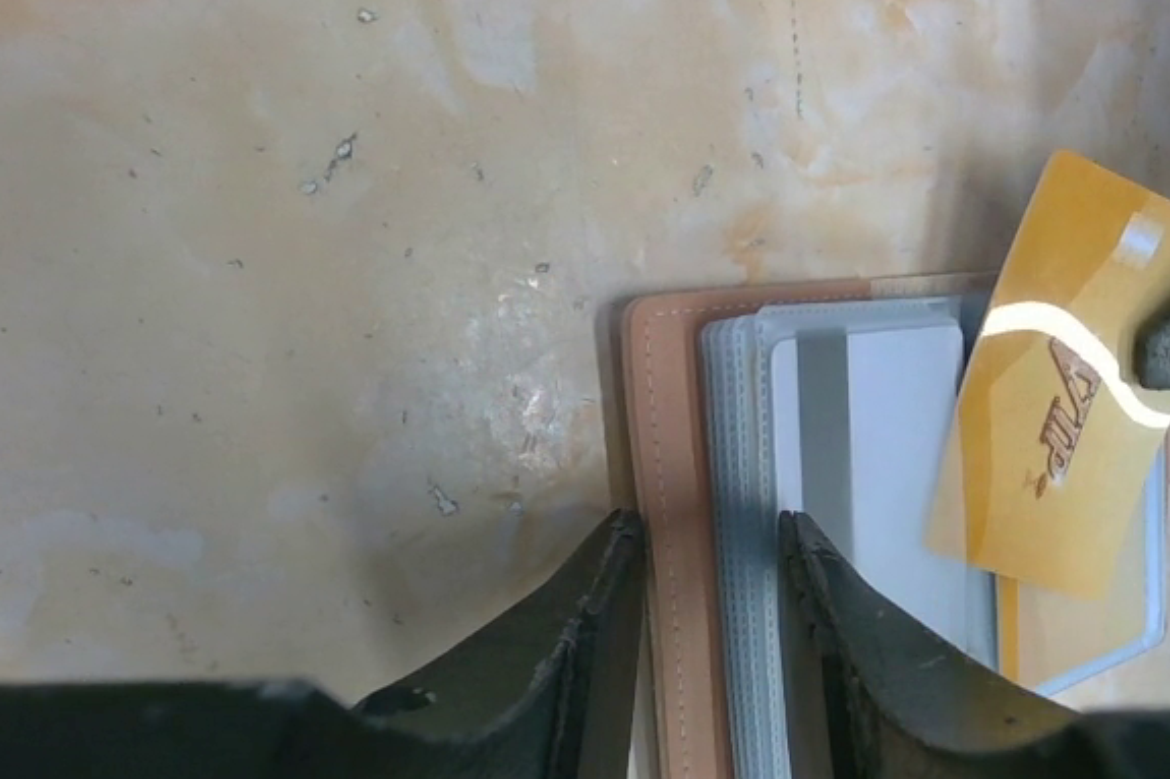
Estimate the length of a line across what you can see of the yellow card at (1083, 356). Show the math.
Real size ≈ 8.3 cm
Edge pixels: (999, 575), (1147, 191)
Size in the image = sqrt((1147 - 999)^2 + (575 - 191)^2) = 412 px
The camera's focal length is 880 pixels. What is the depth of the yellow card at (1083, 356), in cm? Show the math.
Distance = focal length * real size / size in the image = 880 * 8.3 / 412 = 17.7 cm
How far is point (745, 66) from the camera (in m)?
0.16
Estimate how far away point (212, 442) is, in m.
0.12
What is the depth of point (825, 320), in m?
0.15
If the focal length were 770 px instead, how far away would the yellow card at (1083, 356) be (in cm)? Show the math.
Distance = focal length * real size / size in the image = 770 * 8.3 / 412 = 15.5 cm
